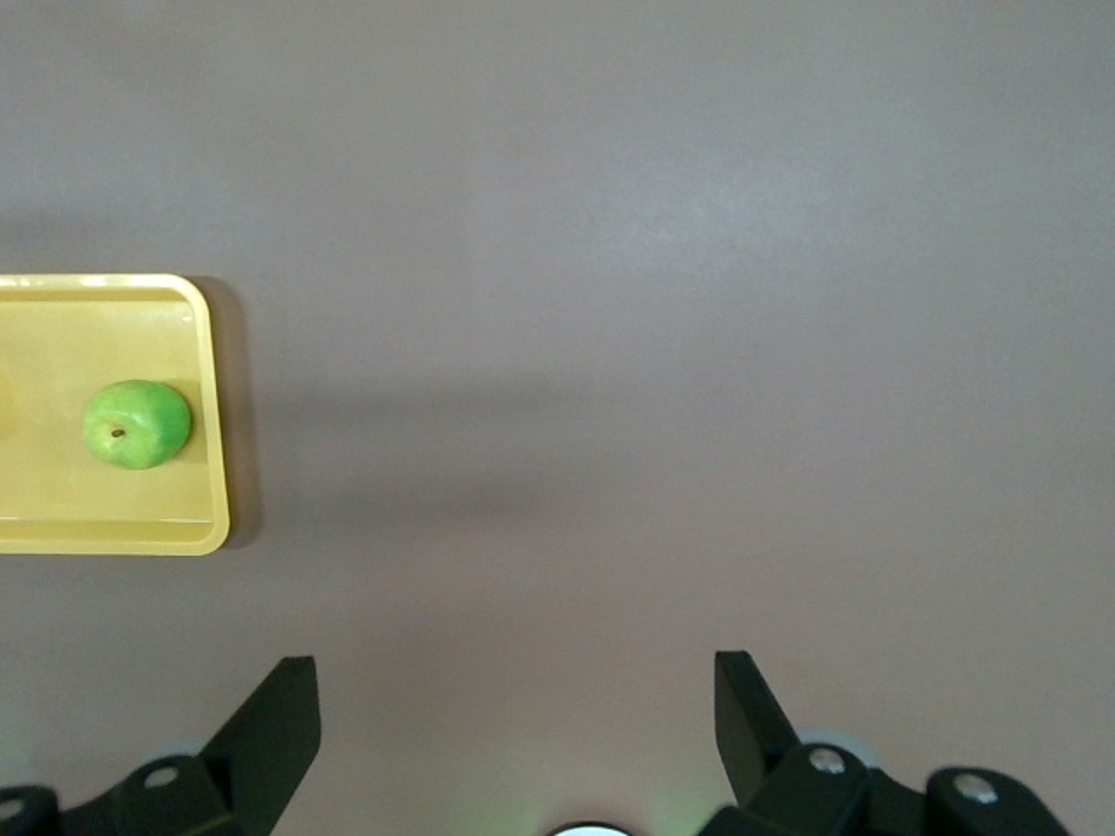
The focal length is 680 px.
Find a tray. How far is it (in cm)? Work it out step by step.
Location: (79, 335)
Opposite edges: (114, 276), (114, 552)
Apparent size = 552 - 276 = 276 px
True size ≈ 26.4 cm
Depth = focal length × true size / apparent size = 680 × 26.4 / 276 = 65.0 cm
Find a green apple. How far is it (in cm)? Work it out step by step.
Location: (136, 418)
Opposite edges: (137, 380), (137, 469)
Apparent size = 469 - 380 = 89 px
True size ≈ 7.9 cm
Depth = focal length × true size / apparent size = 680 × 7.9 / 89 = 60.4 cm
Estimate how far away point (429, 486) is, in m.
0.645
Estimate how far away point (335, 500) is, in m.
0.653
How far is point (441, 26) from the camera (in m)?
0.561
